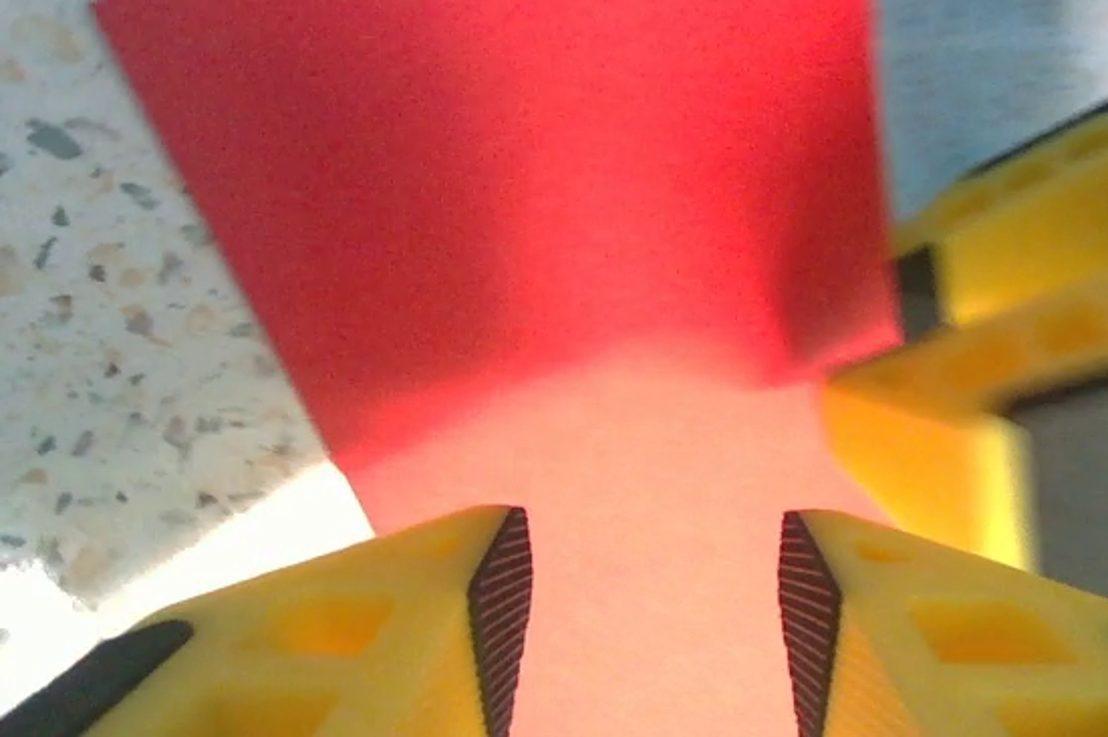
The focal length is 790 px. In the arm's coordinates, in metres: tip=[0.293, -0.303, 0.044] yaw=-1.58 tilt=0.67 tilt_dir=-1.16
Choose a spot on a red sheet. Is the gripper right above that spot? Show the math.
Red sheet: at (526, 148)
Going straight down, the gripper lands at: (530, 444)
Offset right in the image: about 0.001 m
Offset up in the image: about 0.045 m
Image right, in the arm's axes = (cos(yaw), sin(yaw)) = (cos(-1.58), sin(-1.58)) = (-0.009, -1.000)
Image up, in the arm's axes = (-sin(yaw), cos(yaw)) = (1.000, -0.009)
Move = offset right * image right + offset up * image up = 0.001 * (-0.009, -1.000) + 0.045 * (1.000, -0.009) = (0.045, -0.001) m
New position = tip + move = (0.293, -0.303) + (0.045, -0.001) = (0.338, -0.304) m
Length of the move = sqrt(0.045^2 + (-0.001)^2) = 0.045 m
Lined up (within 0.02 m)? 0.045 >= 0.02, so no
